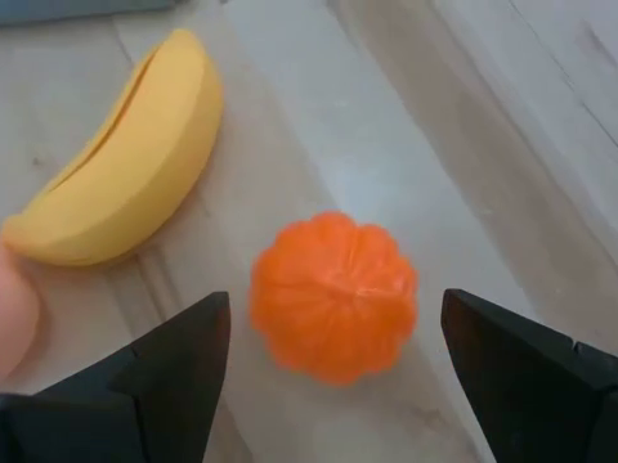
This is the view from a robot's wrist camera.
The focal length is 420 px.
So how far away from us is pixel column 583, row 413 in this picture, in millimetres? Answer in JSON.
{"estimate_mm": 61}
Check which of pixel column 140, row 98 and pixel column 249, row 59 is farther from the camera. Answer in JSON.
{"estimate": "pixel column 249, row 59"}
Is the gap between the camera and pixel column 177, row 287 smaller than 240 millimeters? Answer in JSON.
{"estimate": true}
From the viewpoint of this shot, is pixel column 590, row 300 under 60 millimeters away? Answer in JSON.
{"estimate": false}
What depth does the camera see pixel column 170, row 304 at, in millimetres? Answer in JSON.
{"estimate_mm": 148}
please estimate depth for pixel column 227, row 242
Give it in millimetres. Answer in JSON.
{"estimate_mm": 153}
